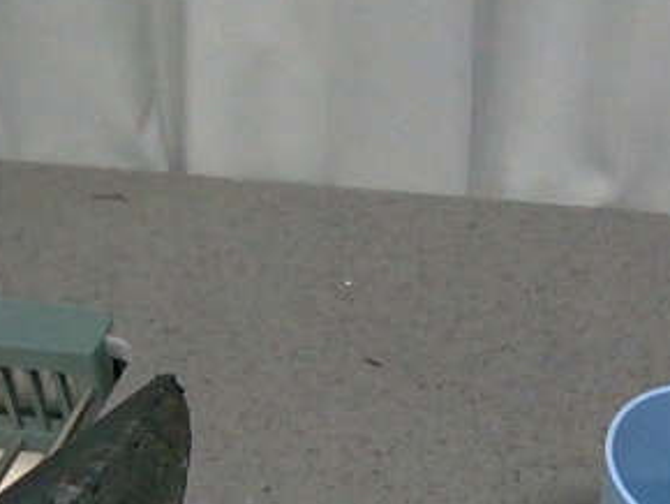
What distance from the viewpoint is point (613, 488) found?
1.015ft

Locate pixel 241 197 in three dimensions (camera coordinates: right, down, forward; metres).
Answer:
(-0.064, -0.039, 0.672)

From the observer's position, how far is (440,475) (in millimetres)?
448

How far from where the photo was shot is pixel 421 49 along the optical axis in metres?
0.610

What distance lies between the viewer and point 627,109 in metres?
0.600

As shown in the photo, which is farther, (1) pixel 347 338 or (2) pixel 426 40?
(2) pixel 426 40

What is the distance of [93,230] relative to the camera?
0.644 meters

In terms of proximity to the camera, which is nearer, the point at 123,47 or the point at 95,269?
the point at 95,269

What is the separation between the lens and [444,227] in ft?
2.069

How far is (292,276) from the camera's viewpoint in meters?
0.590

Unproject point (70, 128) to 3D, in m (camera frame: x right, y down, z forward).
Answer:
(-0.190, -0.090, 0.708)

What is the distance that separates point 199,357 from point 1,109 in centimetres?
28.8

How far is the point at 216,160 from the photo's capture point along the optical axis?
2.291 ft

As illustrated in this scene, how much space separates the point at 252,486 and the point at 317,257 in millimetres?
192

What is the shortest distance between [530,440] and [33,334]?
27.4 cm

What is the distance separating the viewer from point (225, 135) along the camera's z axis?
68.5 cm

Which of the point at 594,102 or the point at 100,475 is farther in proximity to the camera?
the point at 594,102

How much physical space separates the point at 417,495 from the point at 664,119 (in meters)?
0.316

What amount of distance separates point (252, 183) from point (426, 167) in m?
0.127

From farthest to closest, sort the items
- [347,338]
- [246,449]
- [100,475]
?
[347,338]
[246,449]
[100,475]

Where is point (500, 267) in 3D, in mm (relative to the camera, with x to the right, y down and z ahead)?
(107, 10, 589)

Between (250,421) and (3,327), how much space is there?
15.1 cm

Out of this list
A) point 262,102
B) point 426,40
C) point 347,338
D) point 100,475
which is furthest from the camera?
point 262,102
